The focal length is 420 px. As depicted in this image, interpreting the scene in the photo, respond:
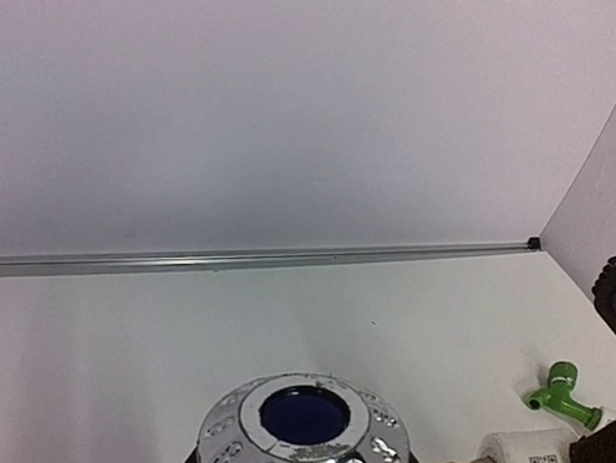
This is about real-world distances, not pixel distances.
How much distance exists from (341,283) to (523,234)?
0.457m

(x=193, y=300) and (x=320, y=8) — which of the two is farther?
(x=193, y=300)

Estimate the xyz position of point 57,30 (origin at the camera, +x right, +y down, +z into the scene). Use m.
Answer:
(-0.226, -0.184, 0.309)

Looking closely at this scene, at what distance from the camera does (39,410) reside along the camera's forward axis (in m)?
0.286

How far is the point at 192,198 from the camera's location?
18.64 inches

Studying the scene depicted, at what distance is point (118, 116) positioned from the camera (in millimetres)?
383

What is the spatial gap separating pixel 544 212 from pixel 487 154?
25.9 cm

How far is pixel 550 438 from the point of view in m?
0.111

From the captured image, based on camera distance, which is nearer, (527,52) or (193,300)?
(193,300)

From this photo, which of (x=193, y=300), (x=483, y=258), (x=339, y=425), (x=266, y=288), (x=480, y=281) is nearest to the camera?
(x=339, y=425)

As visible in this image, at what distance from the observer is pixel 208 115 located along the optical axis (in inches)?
16.48

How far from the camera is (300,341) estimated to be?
430 mm

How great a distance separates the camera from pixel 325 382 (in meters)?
0.077

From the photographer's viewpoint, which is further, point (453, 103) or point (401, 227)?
point (401, 227)

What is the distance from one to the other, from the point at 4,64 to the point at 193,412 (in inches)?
14.39

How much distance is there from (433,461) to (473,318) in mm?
234

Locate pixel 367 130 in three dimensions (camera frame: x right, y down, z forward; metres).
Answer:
(0.071, -0.122, 0.496)

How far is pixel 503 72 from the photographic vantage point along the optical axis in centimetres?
50.3

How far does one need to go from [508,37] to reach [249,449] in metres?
0.565

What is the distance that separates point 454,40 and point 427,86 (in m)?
0.067

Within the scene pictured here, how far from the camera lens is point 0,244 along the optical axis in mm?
410

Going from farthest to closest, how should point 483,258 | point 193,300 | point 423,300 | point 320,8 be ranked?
point 483,258 → point 423,300 → point 193,300 → point 320,8

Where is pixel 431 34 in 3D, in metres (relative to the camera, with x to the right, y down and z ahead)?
(0.141, -0.227, 0.438)
